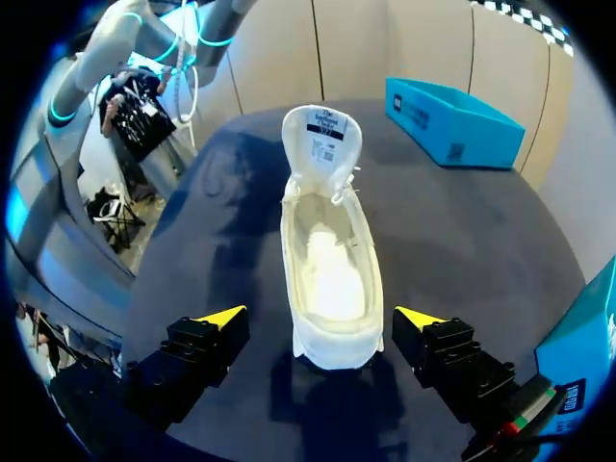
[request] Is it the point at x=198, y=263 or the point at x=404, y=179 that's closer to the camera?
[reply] the point at x=198, y=263
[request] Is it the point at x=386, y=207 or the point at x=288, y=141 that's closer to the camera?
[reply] the point at x=288, y=141
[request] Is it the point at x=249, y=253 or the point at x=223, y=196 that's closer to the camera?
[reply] the point at x=249, y=253
